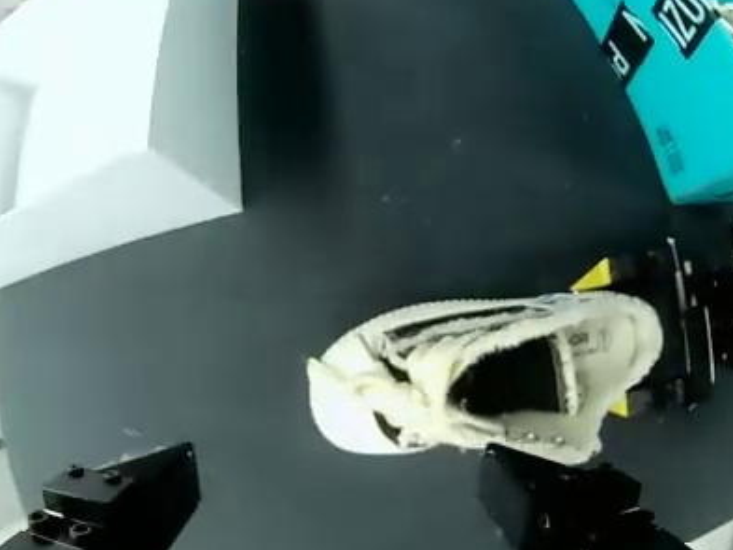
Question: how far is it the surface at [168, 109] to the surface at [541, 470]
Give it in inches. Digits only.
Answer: 9.5

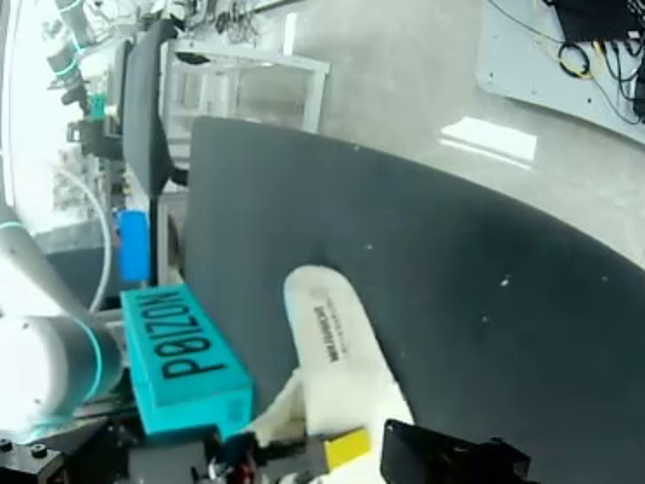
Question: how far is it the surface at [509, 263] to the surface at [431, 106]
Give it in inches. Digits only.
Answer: 39.8

